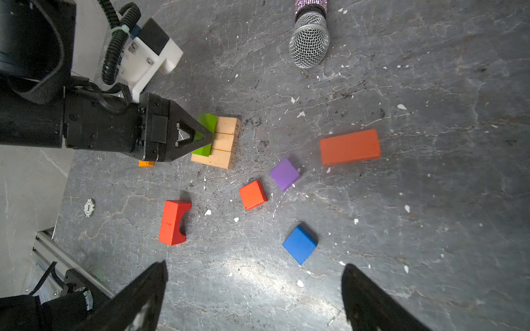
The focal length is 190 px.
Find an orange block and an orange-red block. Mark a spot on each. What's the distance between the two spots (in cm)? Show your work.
Orange block: pixel (356, 146), depth ~ 20.9 cm
Orange-red block: pixel (252, 193), depth ~ 25.3 cm
Offset across the image ~ 13.0 cm
Depth offset = 25.3 - 20.9 = 4.4 cm
Total distance = sqrt(offset across the image**2 + depth offset**2) = sqrt(13.0**2 + 4.4**2) = 13.7 cm
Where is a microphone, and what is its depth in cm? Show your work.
Location: (310, 37)
Edge pixels: (292, 34), (328, 34)
Size in pixels = 328 - 292 = 36 px
Real size ~ 4.3 cm
Depth = focal length * real size / size in pixels = 190 * 4.3 / 36 = 22.7 cm
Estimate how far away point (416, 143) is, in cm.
19.9
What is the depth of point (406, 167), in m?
0.200
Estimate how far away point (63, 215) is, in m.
0.484
